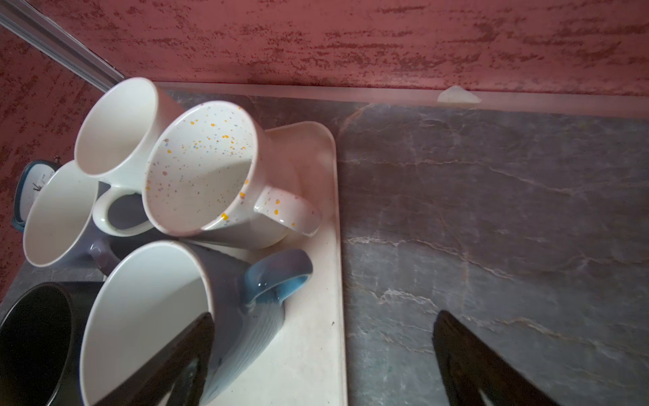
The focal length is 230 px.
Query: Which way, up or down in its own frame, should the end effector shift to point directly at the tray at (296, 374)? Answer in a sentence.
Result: In the end effector's frame, pointing straight at the tray at (296, 374) requires the gripper to move down.
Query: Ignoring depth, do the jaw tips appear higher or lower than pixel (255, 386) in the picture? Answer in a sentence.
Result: In the picture, the jaw tips appear higher than pixel (255, 386).
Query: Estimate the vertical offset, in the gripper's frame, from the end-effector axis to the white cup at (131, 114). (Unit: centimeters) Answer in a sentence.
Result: The gripper's vertical error to the white cup at (131, 114), expressed in its own frame, is 6.0 centimeters up.
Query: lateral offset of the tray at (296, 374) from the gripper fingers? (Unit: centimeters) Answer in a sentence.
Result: The left-right offset of the tray at (296, 374) with respect to the end effector is 1.7 centimeters left.
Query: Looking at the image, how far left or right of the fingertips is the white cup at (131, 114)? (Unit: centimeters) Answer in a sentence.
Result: The off-center distance of the white cup at (131, 114) from the gripper centerline is 15.4 centimeters left.
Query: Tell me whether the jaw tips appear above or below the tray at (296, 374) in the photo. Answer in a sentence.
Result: The jaw tips appear above the tray at (296, 374) in the photo.
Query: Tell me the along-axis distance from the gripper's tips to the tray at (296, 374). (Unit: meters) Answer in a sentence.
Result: Depth-wise, along the approach, the tray at (296, 374) lies in front of the fingers by 0.039 meters.
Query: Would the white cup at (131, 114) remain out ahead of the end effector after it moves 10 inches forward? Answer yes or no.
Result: no
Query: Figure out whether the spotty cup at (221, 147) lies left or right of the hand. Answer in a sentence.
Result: For alignment with the spotty cup at (221, 147), the direction of travel is left.
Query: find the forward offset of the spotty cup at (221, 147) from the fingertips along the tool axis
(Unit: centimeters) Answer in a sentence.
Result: Looking down the gripper's axis, the fingertips are behind the spotty cup at (221, 147) by 12.1 centimeters.
